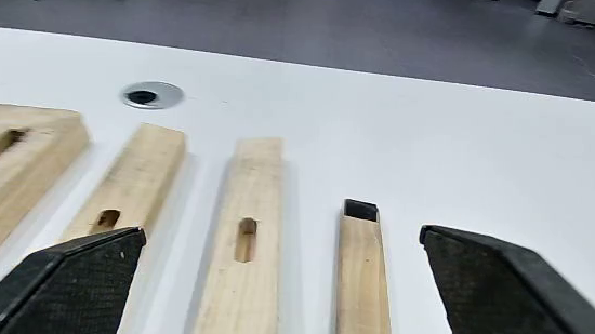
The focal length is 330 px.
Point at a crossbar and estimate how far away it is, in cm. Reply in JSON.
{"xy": [362, 293], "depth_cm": 17.1}
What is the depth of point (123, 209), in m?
0.182
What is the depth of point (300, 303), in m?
0.177
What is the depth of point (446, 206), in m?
0.247
